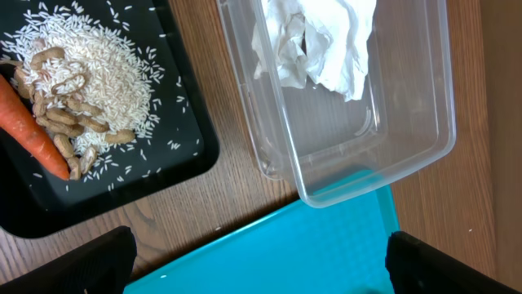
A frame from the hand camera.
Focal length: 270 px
Straight-line range from the fingertips to the teal tray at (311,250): 0.287 m.
